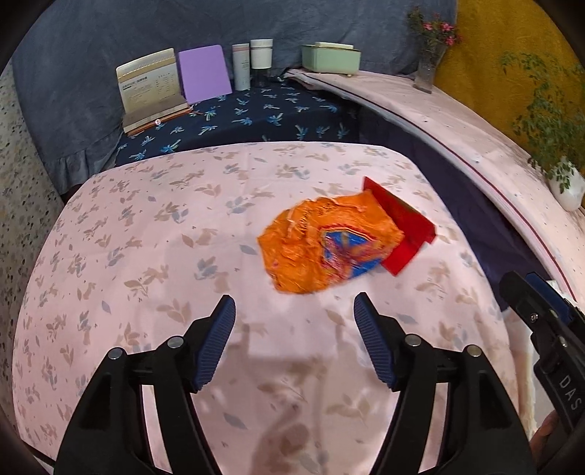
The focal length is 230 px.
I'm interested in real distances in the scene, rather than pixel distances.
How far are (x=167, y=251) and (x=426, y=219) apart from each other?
25.5 centimetres

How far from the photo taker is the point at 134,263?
193 mm

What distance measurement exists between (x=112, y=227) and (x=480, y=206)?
28.79 inches

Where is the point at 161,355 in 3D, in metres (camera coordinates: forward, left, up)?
(0.062, 0.047, -0.042)

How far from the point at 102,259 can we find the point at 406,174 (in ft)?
1.44

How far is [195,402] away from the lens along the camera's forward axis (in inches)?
4.90

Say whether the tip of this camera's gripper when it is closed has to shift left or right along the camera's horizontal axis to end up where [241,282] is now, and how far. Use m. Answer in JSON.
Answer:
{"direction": "left", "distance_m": 0.045}

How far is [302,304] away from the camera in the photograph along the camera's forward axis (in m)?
0.18

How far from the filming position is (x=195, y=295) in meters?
0.18

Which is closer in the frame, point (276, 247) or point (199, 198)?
point (276, 247)

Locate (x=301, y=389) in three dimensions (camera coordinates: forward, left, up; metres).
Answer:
(0.138, -0.006, -0.111)

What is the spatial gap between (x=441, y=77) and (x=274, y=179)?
1.13 metres

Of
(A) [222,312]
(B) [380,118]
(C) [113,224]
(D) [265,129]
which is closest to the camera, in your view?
(A) [222,312]

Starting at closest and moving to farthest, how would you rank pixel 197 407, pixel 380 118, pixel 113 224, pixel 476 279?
1. pixel 197 407
2. pixel 476 279
3. pixel 113 224
4. pixel 380 118

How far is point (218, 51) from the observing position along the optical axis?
0.57 metres

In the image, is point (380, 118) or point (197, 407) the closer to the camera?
point (197, 407)

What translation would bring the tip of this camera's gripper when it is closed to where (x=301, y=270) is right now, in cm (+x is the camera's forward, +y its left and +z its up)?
(5.8, -0.7, 0.6)

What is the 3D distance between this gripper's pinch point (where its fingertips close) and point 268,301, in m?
0.06

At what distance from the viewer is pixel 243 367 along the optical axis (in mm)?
147

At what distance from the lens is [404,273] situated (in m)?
0.20

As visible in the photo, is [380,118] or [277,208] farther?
[380,118]

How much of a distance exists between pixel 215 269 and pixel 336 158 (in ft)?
0.78

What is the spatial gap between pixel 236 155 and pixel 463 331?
36.7 cm

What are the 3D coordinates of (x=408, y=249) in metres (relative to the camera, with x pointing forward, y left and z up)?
(0.217, -0.122, -0.012)

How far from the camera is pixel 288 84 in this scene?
2.414 ft

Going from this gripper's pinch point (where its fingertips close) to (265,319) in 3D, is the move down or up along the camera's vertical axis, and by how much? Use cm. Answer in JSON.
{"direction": "down", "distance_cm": 3.1}

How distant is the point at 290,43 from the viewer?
0.63 metres
